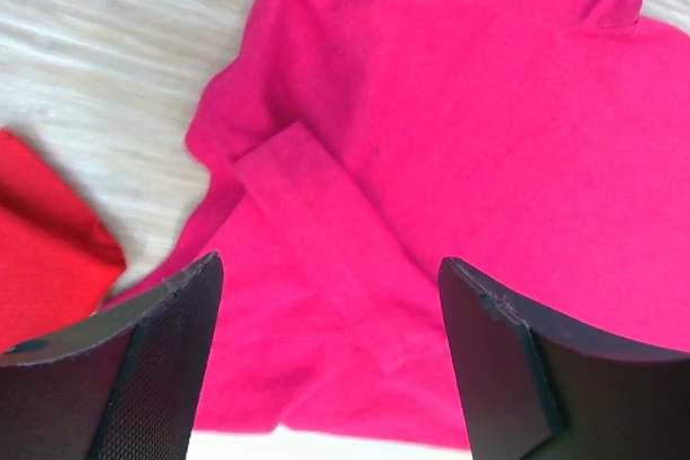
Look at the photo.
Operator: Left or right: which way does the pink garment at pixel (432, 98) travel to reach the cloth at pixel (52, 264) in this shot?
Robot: left
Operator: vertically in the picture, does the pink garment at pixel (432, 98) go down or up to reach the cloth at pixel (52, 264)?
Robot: down
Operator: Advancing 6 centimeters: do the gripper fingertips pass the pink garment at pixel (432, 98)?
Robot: No.
